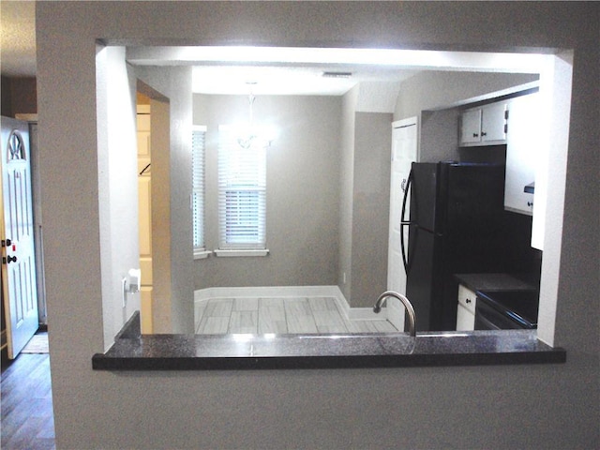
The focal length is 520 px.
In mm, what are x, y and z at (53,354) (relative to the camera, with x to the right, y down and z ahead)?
(-825, 435, 1733)

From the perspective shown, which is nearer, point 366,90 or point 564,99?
point 564,99

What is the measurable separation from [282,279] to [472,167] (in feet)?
10.7

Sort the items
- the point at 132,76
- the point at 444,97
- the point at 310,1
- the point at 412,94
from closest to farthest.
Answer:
the point at 310,1 < the point at 132,76 < the point at 444,97 < the point at 412,94

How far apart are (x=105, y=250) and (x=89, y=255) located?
56mm

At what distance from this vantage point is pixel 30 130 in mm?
4812

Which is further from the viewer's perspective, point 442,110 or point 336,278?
point 336,278

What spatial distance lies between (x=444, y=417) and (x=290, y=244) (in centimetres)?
451

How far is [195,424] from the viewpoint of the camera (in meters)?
1.78

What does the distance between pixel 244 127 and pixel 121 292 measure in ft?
14.0

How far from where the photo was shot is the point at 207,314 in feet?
18.6

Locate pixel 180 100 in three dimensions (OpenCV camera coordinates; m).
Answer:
(-0.71, -0.74, 3.08)

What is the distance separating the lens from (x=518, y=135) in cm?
316

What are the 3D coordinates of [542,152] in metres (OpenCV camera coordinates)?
(1.05, -0.31, 2.23)

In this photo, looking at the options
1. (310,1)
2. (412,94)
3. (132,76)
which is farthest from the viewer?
(412,94)

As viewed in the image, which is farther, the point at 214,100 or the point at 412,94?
the point at 214,100

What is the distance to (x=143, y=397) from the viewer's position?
5.79 feet

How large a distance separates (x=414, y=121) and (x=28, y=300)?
3.83m

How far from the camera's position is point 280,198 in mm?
6184

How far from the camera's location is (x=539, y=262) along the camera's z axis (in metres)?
3.50

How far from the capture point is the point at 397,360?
1767 millimetres

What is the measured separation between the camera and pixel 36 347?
4.62 metres

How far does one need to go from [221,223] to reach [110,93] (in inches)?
173
